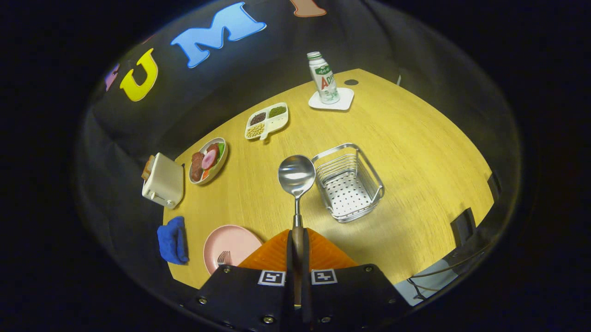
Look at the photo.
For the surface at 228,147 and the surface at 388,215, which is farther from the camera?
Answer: surface at 228,147
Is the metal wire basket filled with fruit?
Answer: No, it's empty.
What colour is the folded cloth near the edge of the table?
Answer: Blue
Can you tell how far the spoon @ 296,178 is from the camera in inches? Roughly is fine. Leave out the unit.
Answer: 6
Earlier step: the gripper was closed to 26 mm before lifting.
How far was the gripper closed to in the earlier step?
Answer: 26 mm
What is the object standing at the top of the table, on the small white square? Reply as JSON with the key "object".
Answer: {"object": "bottle"}
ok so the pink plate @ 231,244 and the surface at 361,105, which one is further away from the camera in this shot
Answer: surface at 361,105
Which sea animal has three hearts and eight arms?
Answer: An octopus
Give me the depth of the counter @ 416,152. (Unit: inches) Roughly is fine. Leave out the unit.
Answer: 10
